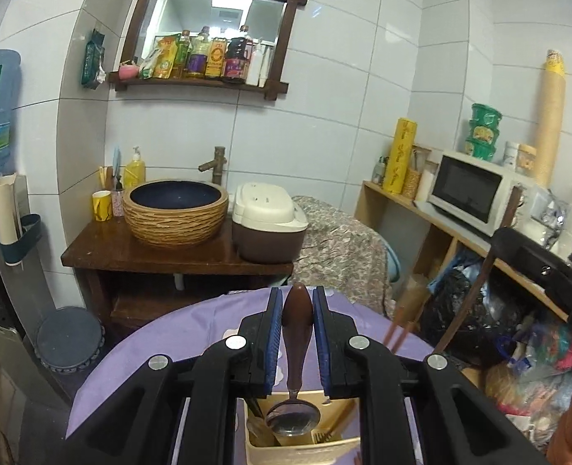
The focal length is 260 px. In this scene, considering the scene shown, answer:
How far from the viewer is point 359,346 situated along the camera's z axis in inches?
2.85

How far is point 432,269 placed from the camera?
106.9 cm

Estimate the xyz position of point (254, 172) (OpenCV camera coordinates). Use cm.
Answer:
(-14.5, -26.7, 111.7)

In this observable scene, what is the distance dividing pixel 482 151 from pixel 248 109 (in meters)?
0.983

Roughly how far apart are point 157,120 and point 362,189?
1.053 meters

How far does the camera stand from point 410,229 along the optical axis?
1.174m

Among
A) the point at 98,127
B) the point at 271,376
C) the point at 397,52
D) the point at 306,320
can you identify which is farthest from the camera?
the point at 397,52

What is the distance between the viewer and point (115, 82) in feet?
2.378

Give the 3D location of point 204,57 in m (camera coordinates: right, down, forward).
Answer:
(-0.320, -0.666, 0.769)

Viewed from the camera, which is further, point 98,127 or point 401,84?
point 401,84

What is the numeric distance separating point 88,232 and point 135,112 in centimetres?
52.4

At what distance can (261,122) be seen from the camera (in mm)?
1024

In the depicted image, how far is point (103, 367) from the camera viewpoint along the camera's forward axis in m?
0.324

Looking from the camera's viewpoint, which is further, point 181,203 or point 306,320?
point 181,203

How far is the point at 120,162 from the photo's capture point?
2.999ft

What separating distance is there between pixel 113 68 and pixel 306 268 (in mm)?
1133

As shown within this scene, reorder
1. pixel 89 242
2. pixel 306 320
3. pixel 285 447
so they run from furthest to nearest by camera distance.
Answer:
pixel 89 242
pixel 285 447
pixel 306 320

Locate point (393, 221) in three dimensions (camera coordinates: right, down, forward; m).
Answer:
(0.586, -0.060, 1.299)

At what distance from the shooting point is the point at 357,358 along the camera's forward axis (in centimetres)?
7.0

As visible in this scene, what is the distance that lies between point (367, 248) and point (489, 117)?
74.0 centimetres

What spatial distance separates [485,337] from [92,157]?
5.023 feet

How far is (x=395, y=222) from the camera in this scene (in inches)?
50.57

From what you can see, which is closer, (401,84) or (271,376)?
(271,376)
